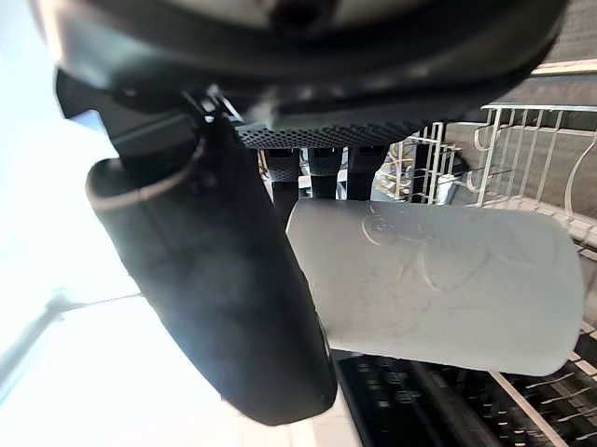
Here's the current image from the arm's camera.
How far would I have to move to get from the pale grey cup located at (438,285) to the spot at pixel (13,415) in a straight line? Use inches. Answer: Just about 56.3 inches.
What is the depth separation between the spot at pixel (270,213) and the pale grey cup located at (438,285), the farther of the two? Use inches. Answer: Estimated 1.2 inches.
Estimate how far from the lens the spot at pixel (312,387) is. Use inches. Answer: 2.8 inches.
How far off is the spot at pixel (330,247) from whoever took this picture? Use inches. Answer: Around 4.1 inches.
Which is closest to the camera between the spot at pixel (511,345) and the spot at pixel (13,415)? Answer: The spot at pixel (511,345), it seems.
